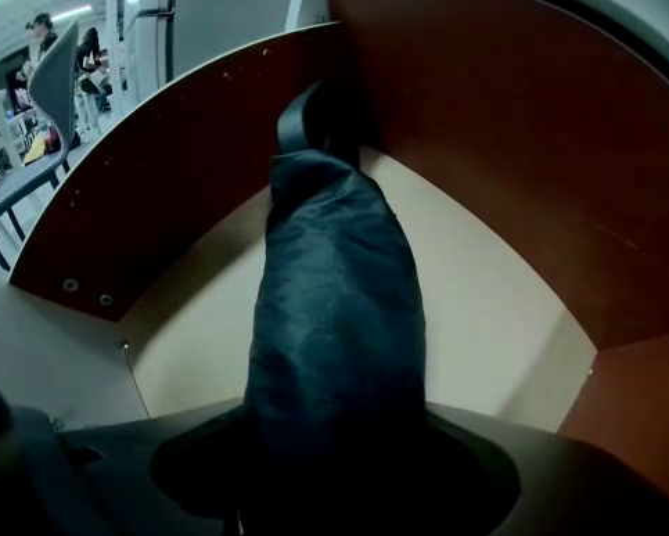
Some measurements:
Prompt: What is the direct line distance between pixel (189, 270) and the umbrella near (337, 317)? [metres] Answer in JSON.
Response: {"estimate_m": 0.131}

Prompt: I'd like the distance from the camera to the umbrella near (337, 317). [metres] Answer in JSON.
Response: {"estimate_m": 0.079}

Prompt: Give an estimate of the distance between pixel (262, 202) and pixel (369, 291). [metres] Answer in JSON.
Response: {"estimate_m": 0.122}

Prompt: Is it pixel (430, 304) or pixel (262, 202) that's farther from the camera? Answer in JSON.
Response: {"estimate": "pixel (262, 202)"}

